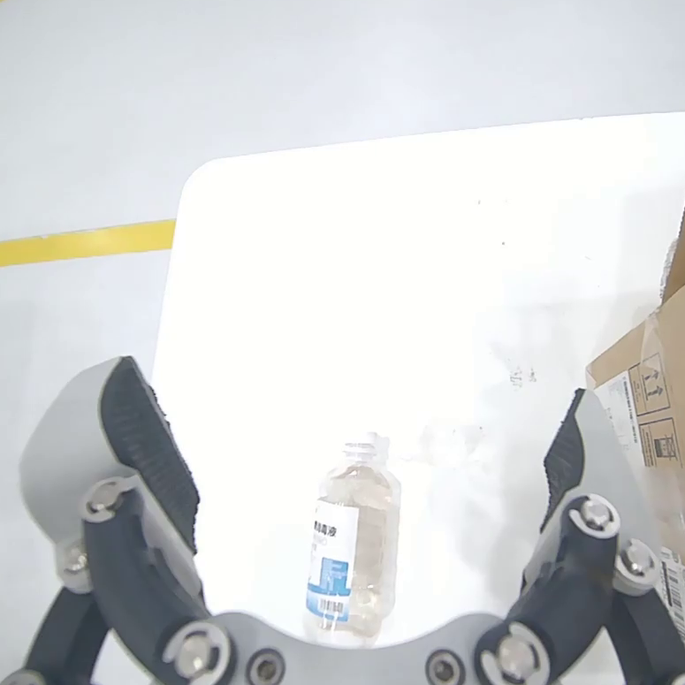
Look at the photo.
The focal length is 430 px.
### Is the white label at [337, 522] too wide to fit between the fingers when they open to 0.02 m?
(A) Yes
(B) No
(A) Yes

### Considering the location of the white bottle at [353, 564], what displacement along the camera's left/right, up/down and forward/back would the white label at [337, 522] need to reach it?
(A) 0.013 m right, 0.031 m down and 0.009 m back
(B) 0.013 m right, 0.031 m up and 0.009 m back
(A) 0.013 m right, 0.031 m down and 0.009 m back

